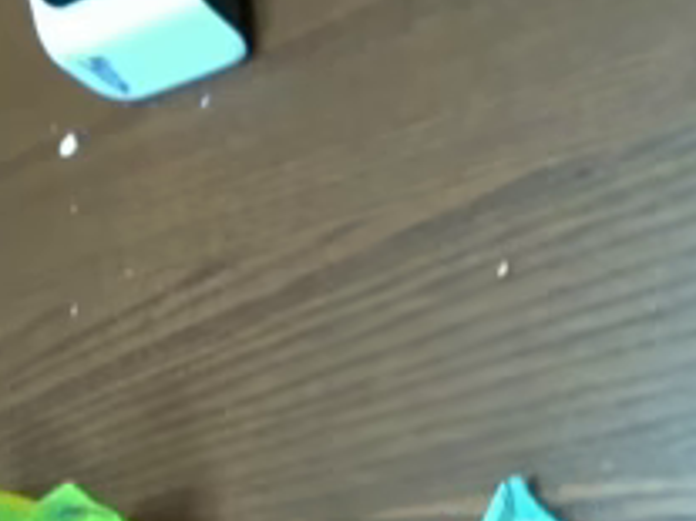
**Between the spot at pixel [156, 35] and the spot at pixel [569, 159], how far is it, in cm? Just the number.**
19.5

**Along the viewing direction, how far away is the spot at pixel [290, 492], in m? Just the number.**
0.453

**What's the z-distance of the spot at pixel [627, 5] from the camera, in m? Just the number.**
0.419

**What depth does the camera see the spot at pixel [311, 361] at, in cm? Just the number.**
46.0

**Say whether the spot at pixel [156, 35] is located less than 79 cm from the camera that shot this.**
yes

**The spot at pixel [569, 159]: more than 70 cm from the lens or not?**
no

